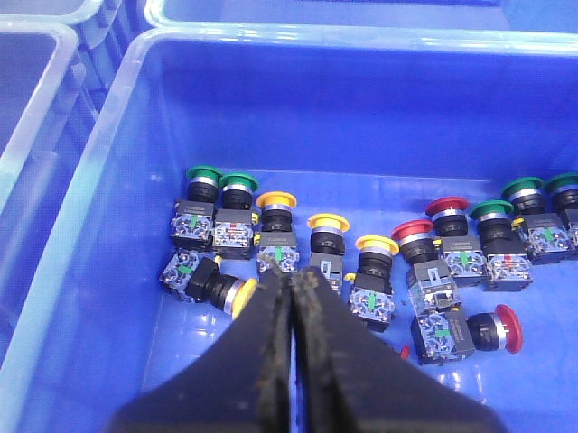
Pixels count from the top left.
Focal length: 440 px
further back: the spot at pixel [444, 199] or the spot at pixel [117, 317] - The spot at pixel [444, 199].
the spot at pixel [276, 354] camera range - 78 mm.
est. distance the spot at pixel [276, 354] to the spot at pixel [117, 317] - 246 mm.
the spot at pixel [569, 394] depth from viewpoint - 345 mm.
